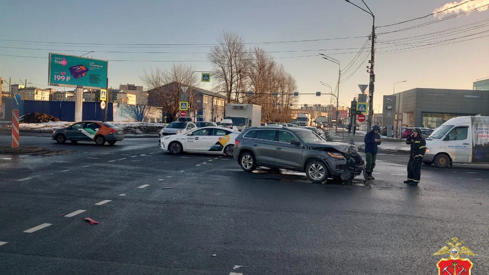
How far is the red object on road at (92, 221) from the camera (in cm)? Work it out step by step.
Opposite edges: (84, 218), (98, 224)
True size ~ 25.5 cm
Size in pixels = sqrt((98 - 84)**2 + (224 - 218)**2) = 15 px
Focal length ~ 380 px
Distance = focal length * true size / size in pixels = 380 * 25.5 / 15 = 646.0 cm
